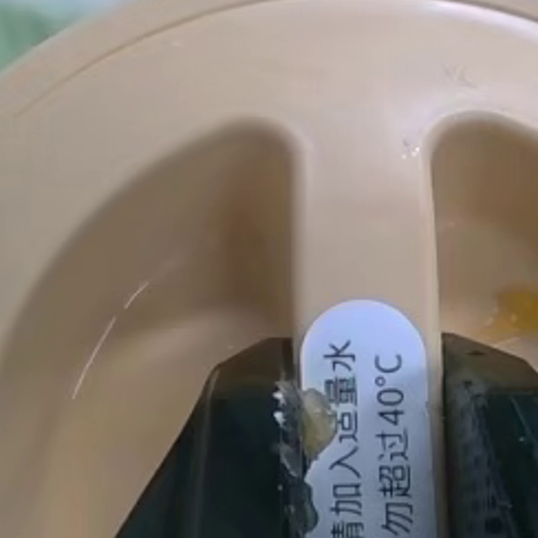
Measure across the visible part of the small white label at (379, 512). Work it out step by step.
Real span ≈ 1.1 cm
Endpoints: (319, 514), (436, 512)
Span in the image = √((436 - 319)² + (514 - 512)²) = 117 px
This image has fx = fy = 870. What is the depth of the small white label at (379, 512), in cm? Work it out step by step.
Distance from the camera = focal length × real span / span in the image = 870 × 1.1 / 117 = 8.2 cm
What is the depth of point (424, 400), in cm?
8.9
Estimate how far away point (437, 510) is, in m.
0.085
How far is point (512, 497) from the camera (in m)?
0.069
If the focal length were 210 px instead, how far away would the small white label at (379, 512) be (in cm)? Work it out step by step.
Distance from the camera = focal length × real span / span in the image = 210 × 1.1 / 117 = 2.0 cm
